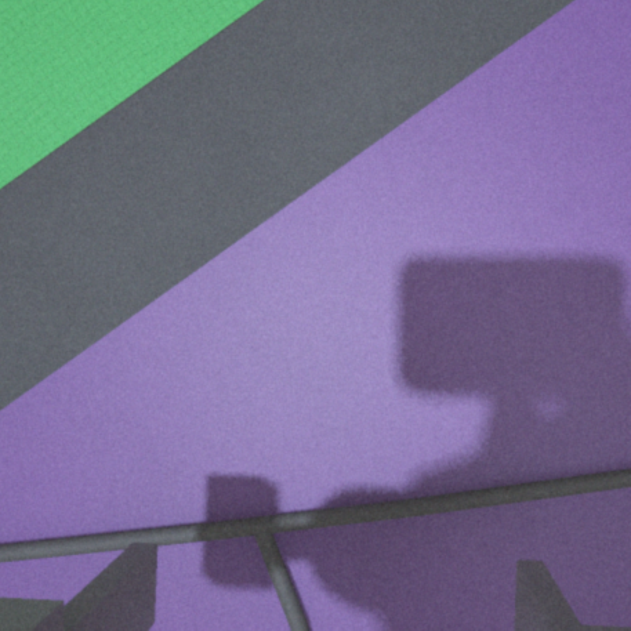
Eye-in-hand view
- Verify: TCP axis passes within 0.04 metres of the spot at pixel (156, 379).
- No.
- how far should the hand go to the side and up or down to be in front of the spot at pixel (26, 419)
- 0.106 metres to the left and 0.028 metres up should do it.
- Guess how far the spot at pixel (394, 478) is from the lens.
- Looks like 0.186 metres.
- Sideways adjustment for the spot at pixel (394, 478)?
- 0.014 metres to the right, approximately.
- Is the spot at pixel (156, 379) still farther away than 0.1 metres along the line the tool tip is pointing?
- No.
